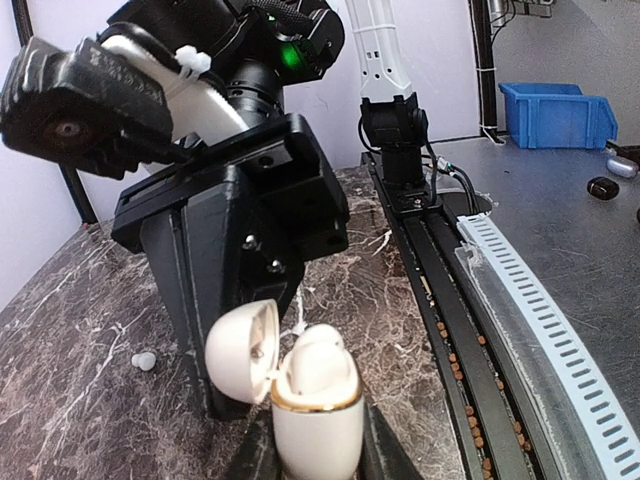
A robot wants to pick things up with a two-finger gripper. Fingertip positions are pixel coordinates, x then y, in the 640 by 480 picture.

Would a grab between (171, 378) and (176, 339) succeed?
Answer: No

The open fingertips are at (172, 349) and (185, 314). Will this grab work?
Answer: No

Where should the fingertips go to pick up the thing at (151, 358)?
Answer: [[139, 379], [150, 349]]

